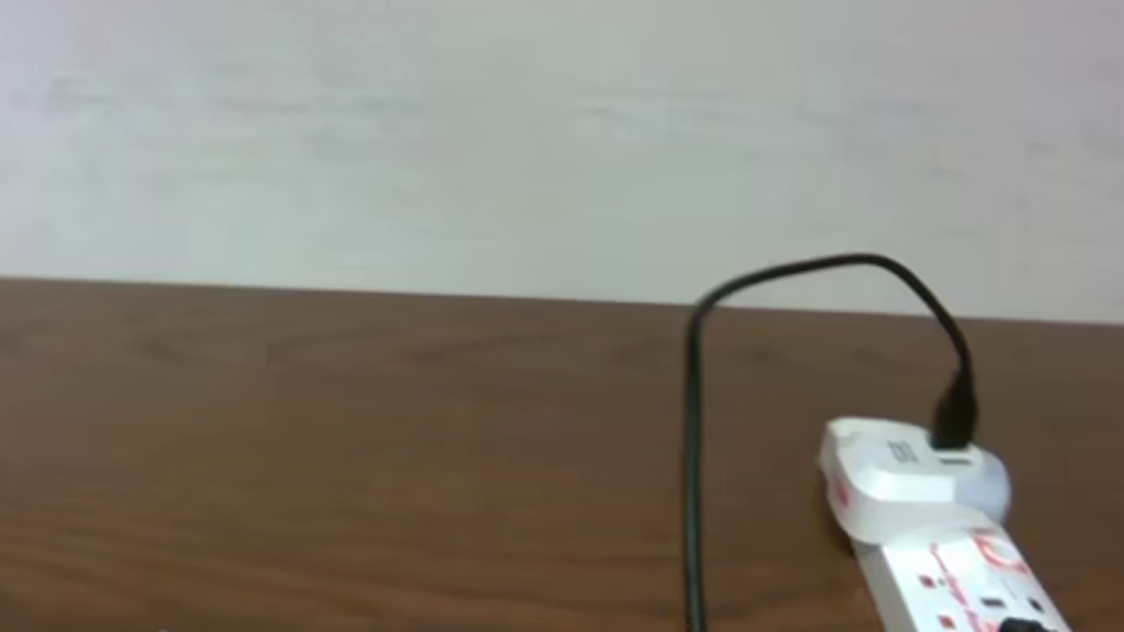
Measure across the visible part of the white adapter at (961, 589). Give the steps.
Physical span: about 6.7 cm
Endpoints: (884, 622), (1025, 563)
Apparent span = sqrt((1025 - 884)^2 + (622 - 563)^2) = 153 px
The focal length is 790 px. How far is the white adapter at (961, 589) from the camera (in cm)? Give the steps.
Distance = focal length * physical span / apparent span = 790 * 6.7 / 153 = 34.6 cm
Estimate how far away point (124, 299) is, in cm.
64.0
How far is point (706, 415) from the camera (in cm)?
48.2
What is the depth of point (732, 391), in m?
0.509
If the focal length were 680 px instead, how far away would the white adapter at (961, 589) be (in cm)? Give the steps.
Distance = focal length * physical span / apparent span = 680 * 6.7 / 153 = 29.8 cm
